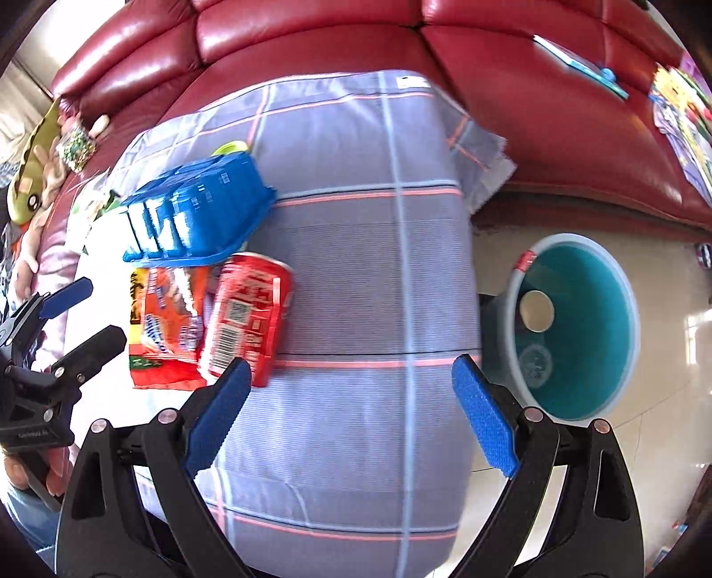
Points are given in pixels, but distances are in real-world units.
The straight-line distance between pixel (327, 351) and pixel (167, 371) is 13.7 cm.
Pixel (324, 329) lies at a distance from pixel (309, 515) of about 16.7 cm.
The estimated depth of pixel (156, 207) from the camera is 16.1 cm.
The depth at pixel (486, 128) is 34.5 cm.
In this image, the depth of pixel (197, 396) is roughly 7.8 cm.
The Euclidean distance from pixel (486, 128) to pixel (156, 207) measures 44.8 cm.
